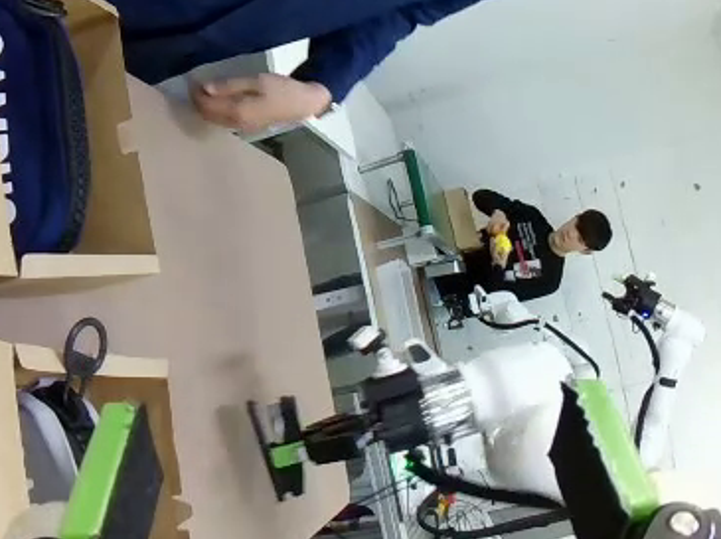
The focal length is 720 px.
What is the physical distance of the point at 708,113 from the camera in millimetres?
3675

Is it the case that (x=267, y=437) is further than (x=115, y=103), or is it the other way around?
(x=267, y=437)

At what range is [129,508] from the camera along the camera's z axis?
115 millimetres

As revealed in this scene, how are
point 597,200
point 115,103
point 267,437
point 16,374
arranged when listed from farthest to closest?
1. point 597,200
2. point 267,437
3. point 115,103
4. point 16,374

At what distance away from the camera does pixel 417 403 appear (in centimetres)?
78.7

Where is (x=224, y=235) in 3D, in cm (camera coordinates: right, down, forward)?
(-17.7, -4.3, 91.9)

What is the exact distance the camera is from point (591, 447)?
12.0cm

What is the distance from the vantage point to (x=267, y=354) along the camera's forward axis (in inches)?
38.20

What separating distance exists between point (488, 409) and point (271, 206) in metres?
0.508

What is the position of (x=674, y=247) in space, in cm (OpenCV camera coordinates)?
(169.1, -9.9, 360.8)

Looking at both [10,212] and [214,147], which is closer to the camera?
[10,212]

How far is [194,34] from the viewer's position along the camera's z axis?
74.9cm

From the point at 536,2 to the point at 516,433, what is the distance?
3.175 metres

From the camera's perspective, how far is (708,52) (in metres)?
3.733

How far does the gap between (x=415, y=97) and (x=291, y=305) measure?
3.315 metres

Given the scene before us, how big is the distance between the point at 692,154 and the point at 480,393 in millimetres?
3422

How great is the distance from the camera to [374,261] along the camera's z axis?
2.312 metres

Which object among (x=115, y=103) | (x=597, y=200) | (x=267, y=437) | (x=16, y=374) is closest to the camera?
(x=16, y=374)

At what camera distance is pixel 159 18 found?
0.704 meters

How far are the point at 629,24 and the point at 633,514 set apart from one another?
4.089 metres

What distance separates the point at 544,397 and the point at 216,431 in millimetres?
376

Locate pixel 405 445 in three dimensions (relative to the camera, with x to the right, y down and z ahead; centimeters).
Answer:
(5.2, 19.7, 78.7)

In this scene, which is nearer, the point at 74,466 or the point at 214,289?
the point at 74,466
